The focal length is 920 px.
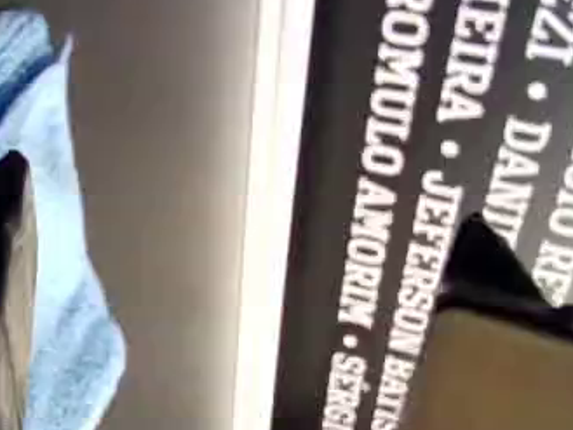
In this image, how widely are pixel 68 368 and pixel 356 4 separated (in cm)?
37.5

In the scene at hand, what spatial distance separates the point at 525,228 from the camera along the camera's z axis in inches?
26.21

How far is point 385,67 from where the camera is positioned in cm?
61.4

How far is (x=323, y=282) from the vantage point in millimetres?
747

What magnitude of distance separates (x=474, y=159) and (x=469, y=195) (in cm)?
3.1

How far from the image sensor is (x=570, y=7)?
56.4 cm

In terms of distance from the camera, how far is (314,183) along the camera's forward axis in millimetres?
687

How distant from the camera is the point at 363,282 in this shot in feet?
2.418

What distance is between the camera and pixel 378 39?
603mm

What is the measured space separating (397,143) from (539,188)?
3.85 inches

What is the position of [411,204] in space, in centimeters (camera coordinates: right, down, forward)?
(8.9, -0.7, 67.7)

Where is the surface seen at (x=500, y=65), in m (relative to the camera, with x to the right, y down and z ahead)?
(0.131, -0.092, 0.596)

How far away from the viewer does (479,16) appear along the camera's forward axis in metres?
0.580

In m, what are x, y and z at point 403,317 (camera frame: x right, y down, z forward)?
(0.092, 0.082, 0.748)

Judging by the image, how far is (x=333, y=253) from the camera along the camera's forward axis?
72.4 centimetres
